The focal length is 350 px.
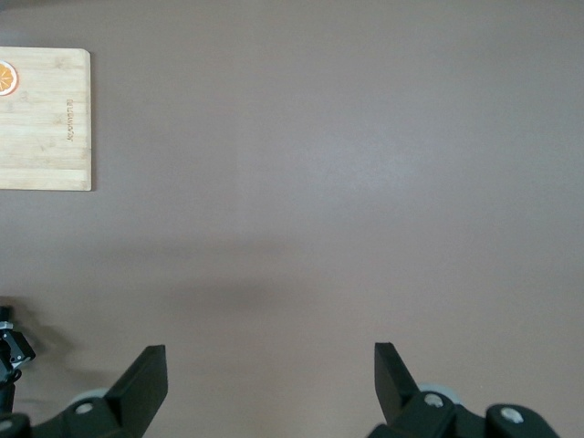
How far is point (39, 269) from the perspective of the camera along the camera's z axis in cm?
62.9

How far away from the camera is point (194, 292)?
62.7 cm

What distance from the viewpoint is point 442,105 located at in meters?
0.59

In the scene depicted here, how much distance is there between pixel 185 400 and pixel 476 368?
530 millimetres

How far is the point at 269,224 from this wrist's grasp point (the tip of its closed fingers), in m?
0.46

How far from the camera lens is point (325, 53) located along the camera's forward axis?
590mm

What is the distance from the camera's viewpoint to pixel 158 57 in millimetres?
597

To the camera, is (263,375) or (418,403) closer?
(418,403)

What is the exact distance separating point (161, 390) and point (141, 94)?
0.58 metres

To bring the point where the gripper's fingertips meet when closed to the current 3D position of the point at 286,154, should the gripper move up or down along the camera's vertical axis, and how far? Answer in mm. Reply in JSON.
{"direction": "up", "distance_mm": 172}

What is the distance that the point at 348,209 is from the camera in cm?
61.0

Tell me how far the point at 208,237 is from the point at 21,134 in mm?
363

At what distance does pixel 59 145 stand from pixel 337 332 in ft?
1.90

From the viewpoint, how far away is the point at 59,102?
59.4 cm

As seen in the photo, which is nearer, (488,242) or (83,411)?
(83,411)

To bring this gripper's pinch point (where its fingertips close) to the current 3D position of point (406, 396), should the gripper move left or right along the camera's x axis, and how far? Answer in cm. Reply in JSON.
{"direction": "right", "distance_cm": 4.7}

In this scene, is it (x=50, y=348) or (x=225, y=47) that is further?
(x=50, y=348)

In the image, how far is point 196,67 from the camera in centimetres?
59.7

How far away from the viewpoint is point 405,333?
62.4 cm

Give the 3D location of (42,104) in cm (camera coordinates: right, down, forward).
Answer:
(-42.8, -19.7, 59.4)

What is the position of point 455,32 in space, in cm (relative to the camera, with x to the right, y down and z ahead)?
(26.9, -31.4, 58.3)

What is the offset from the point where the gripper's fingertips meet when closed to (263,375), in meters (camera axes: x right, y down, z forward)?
(-0.045, 0.221, 0.472)

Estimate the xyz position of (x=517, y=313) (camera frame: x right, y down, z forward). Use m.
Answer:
(0.394, 0.164, 0.617)

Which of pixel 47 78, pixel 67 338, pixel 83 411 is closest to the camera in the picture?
pixel 83 411

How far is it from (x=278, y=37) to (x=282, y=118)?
0.438ft

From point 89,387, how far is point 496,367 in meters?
0.74

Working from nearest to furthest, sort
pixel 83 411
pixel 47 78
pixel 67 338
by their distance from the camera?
1. pixel 83 411
2. pixel 47 78
3. pixel 67 338
